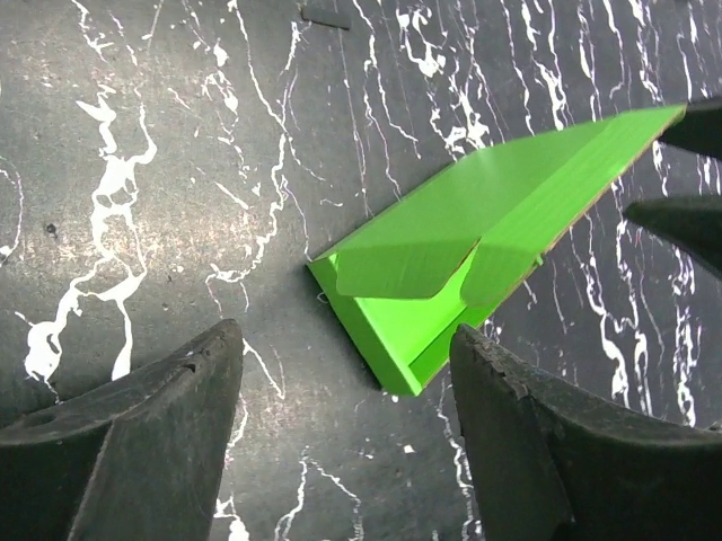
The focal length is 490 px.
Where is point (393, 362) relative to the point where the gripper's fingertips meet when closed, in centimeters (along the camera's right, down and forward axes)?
(2.0, 2.4, 8.2)

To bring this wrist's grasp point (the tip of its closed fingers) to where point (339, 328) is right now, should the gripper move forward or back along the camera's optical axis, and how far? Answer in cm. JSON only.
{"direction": "forward", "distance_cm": 9.5}

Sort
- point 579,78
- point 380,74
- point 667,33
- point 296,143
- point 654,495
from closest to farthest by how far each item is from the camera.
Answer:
point 654,495 < point 296,143 < point 380,74 < point 579,78 < point 667,33

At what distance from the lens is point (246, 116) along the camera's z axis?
22.9 cm

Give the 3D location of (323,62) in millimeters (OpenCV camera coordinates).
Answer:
(-20, -109, 257)

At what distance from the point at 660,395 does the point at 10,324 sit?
462mm

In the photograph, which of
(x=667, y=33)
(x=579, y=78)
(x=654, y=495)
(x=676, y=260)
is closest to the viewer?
(x=654, y=495)

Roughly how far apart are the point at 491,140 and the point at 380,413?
19.3cm

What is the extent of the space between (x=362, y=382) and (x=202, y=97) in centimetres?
15.6

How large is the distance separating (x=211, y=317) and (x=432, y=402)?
0.440 feet

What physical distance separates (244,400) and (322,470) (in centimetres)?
5.3

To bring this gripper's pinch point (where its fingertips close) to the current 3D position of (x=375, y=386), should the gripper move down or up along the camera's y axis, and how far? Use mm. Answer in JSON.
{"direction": "down", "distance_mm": 41}

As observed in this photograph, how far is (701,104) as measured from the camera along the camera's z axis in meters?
0.241

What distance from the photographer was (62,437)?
2.36 inches

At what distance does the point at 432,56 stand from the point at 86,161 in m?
0.211

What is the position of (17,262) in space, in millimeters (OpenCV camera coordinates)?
(-124, -3, 172)

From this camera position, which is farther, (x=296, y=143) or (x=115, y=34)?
(x=296, y=143)

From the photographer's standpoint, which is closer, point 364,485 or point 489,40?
point 364,485

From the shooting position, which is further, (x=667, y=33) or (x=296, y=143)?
(x=667, y=33)

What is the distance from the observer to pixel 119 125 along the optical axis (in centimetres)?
19.6

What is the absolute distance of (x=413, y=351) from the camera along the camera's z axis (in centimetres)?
26.3

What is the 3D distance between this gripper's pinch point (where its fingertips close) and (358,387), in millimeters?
106

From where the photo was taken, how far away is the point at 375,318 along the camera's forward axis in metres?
0.228

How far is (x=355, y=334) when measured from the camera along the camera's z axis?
0.788 ft

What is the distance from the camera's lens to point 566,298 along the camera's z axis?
0.355 metres

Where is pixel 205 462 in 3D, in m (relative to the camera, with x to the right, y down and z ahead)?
(-0.035, 0.044, 0.110)

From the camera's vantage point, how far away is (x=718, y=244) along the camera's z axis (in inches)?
8.98
